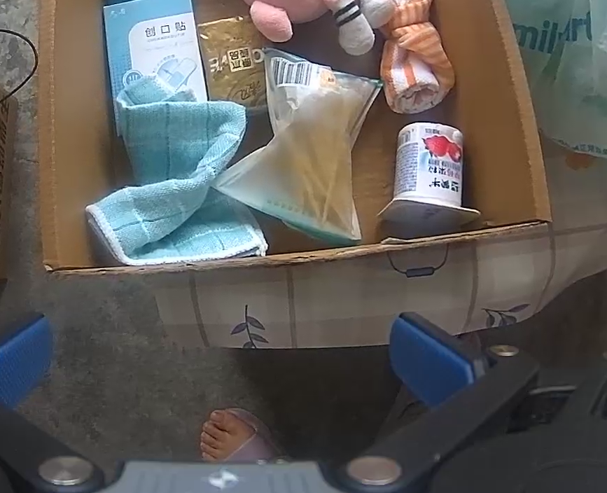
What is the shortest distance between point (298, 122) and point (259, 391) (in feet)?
1.709

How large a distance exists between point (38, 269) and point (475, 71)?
679 millimetres

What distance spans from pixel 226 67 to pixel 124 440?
61.5 cm

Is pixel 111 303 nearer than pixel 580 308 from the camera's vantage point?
Yes

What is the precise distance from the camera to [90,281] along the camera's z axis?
0.739m

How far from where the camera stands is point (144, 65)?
1.152 feet

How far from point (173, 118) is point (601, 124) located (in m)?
0.309

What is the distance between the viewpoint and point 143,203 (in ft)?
1.035

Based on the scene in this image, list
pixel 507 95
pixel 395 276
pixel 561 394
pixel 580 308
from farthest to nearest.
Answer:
pixel 580 308
pixel 395 276
pixel 507 95
pixel 561 394

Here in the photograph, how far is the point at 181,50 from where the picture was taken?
1.165 ft

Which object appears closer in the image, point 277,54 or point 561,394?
point 561,394

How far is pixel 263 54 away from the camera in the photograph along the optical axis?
0.345 metres

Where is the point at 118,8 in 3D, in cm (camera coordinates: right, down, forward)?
(-13.6, -17.9, 34.9)

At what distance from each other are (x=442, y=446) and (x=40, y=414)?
0.816 metres

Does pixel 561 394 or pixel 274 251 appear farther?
pixel 274 251

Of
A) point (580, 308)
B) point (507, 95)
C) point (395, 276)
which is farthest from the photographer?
point (580, 308)

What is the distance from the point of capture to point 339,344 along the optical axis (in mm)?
413

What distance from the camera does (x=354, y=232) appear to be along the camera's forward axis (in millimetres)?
372

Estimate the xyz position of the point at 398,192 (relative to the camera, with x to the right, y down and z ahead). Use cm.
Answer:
(6.6, -3.6, 35.9)

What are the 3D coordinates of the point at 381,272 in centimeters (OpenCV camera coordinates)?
(5.9, 2.0, 39.3)

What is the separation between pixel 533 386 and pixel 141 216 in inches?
10.59

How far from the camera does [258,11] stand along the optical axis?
32.6cm

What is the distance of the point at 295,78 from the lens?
33.3 cm
